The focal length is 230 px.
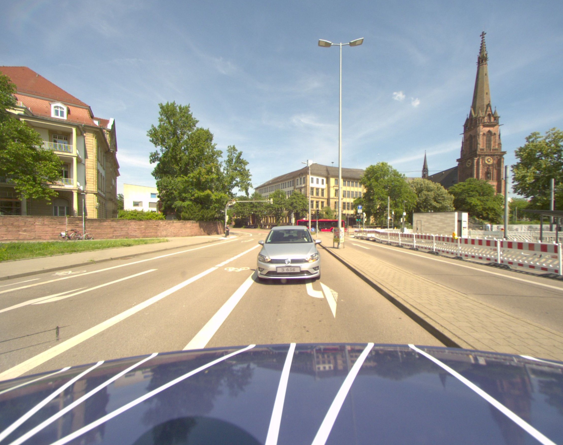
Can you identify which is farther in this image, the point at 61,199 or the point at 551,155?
the point at 551,155

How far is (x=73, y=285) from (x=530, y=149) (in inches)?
2606

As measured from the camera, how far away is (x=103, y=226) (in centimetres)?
2528

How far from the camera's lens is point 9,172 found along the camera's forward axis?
24.0m

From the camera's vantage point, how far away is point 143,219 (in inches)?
1105

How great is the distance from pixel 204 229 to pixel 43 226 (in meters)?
17.3

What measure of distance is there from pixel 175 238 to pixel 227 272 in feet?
73.2

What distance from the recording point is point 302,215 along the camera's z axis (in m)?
71.8

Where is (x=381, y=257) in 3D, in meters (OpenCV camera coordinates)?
(5.08, 1.79, 11.34)

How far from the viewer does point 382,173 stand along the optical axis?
65.2m

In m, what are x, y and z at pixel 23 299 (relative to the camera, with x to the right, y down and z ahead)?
(-6.33, 1.91, 5.98)

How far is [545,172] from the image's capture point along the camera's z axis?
39312mm

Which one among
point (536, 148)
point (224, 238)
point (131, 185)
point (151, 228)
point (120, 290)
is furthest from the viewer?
point (131, 185)

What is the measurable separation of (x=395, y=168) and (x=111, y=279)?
73.5 meters

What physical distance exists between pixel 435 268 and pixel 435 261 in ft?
8.47

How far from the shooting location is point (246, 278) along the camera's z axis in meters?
7.56

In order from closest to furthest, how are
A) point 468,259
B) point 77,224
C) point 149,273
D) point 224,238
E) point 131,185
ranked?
point 149,273, point 468,259, point 77,224, point 224,238, point 131,185

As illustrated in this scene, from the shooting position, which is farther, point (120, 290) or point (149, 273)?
point (149, 273)

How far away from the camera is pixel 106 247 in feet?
50.8

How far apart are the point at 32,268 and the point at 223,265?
7358mm

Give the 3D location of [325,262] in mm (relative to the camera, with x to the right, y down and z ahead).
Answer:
(2038, 1803, 10195)

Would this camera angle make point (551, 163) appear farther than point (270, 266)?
Yes

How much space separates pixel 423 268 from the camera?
861 cm
